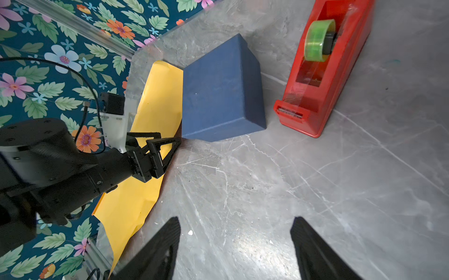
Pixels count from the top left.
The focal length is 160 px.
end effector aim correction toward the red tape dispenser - 9 centimetres to the right / 9 centimetres up.
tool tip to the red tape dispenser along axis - 13 centimetres.
